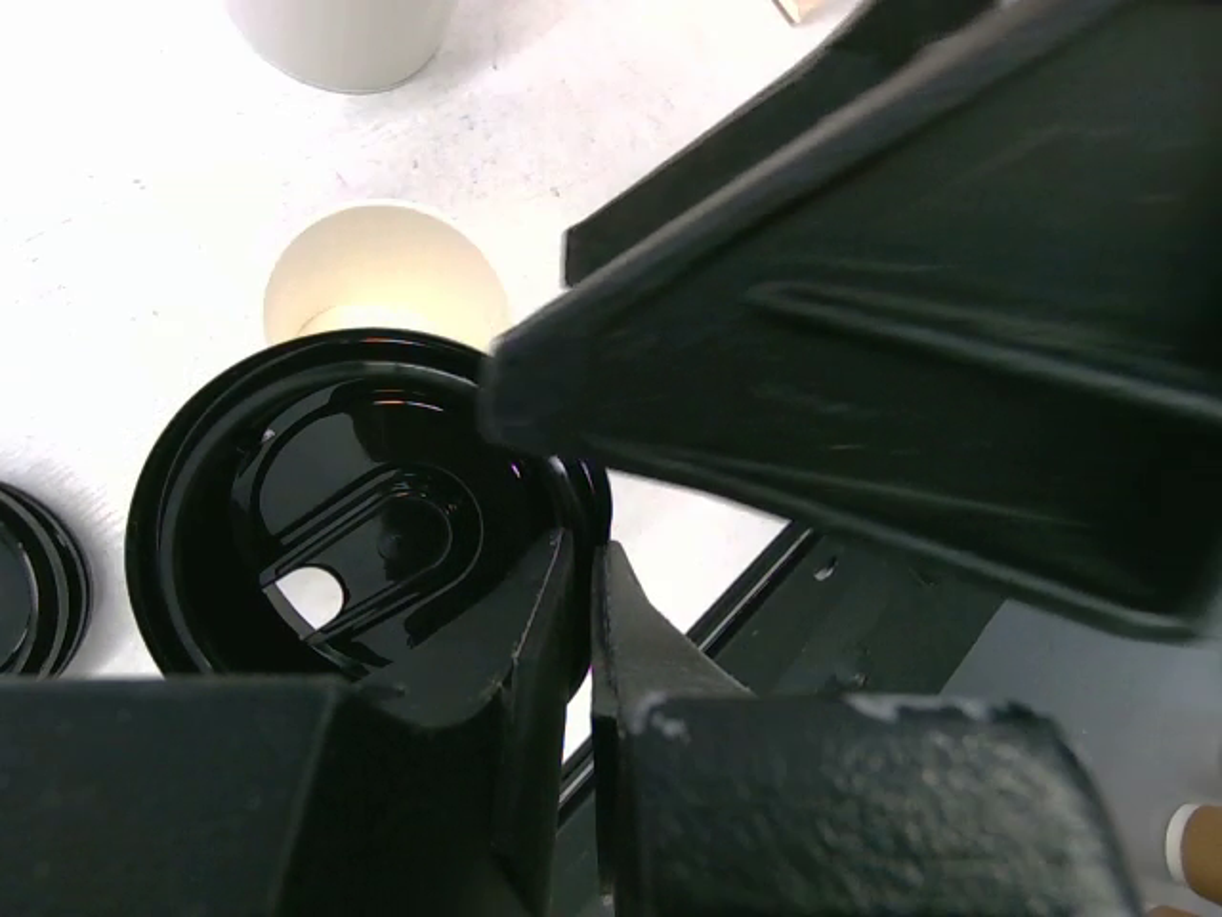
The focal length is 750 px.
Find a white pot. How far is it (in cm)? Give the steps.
Position in the image: (344, 39)
Endpoints: (252, 47), (440, 47)
Span in pixels = 440 - 252 = 188 px
Real span ≈ 8.1 cm
Depth = focal length × real span / span in pixels = 750 × 8.1 / 188 = 32.3 cm
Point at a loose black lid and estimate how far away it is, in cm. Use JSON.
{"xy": [323, 516], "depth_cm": 14.2}
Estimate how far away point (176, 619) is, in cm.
13.6
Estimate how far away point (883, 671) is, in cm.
45.4
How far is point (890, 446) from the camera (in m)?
0.087
